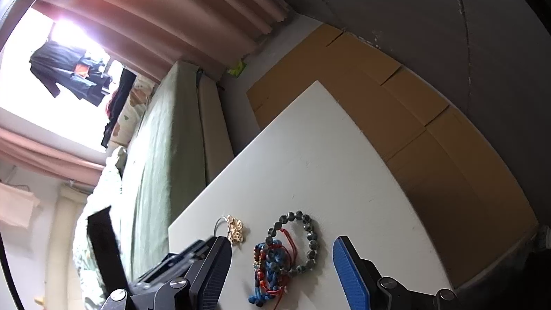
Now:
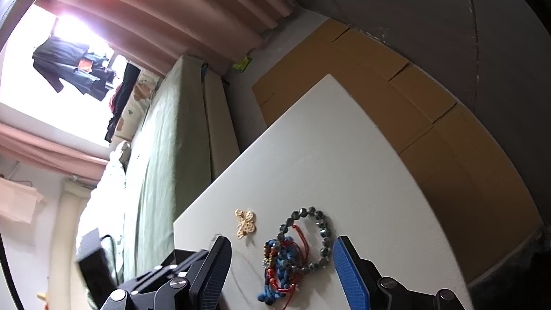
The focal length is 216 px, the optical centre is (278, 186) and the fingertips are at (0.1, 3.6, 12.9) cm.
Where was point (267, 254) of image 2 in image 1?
[257, 257]
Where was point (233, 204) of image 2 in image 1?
[226, 208]
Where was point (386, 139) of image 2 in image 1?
[371, 143]
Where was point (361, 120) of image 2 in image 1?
[346, 125]
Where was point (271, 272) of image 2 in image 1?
[261, 275]
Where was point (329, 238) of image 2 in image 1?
[315, 241]
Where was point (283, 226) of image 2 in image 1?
[271, 230]
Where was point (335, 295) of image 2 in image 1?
[323, 297]
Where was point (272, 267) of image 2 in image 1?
[261, 269]
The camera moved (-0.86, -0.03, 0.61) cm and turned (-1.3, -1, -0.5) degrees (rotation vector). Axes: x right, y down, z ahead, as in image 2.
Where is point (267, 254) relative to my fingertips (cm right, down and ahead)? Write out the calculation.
Same point in image 1: (257, 257)
Lens distortion: small
With the camera's turn undone = (257, 257) rotated by (1.3, 1, 0.5) degrees = (260, 251)
Shift in x = 260 - 267 = -7 px, too small to triangulate
Depth by eye ≈ 23.4 cm
Right of the camera ≈ -1.2 cm
Down from the camera ≈ 7.7 cm
From the fingertips = (right, down, depth) - fingertips = (-1.2, 7.7, 23.4) - (0.1, 3.6, 12.9) = (-1.3, 4.1, 10.5) cm
Between the fingers? no
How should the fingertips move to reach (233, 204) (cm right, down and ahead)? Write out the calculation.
Same point in image 1: (226, 208)
Lens distortion: small
With the camera's turn undone = (226, 208) rotated by (1.3, 1, 0.5) degrees = (230, 203)
Shift in x = 230 - 233 = -3 px, too small to triangulate
Depth by eye ≈ 31.6 cm
Right of the camera = (x - centre x) * depth / focal length = (233 - 278) * 31.6 / 216 = -6.6 cm
Down from the camera = (y - centre y) * depth / focal length = (204 - 186) * 31.6 / 216 = 2.6 cm
From the fingertips = (right, down, depth) - fingertips = (-6.6, 2.6, 31.6) - (0.1, 3.6, 12.9) = (-6.7, -1.0, 18.7) cm
Between the fingers? no
